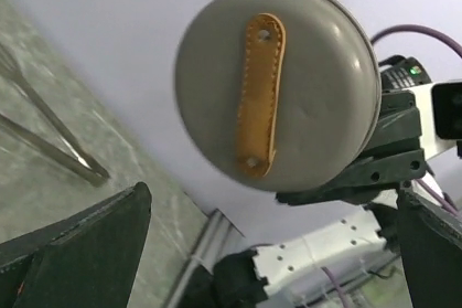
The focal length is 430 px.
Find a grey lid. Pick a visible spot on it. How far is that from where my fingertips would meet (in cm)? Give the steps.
Where the fingertips would meet: at (271, 197), depth ~ 14.9 cm
Grey lid: at (330, 80), depth ~ 20.3 cm
Ahead = object depth - fingertip depth = 20.3 - 14.9 = 5.4 cm
Right of the fingertips ~ 2.5 cm
Down from the fingertips ~ -4.9 cm
Distance = sqrt(ahead**2 + right**2 + down**2) = sqrt(5.4**2 + 2.5**2 + (-4.9)**2) = 7.7 cm
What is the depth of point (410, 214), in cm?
13.1
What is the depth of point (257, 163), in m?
0.229
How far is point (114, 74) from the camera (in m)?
0.872
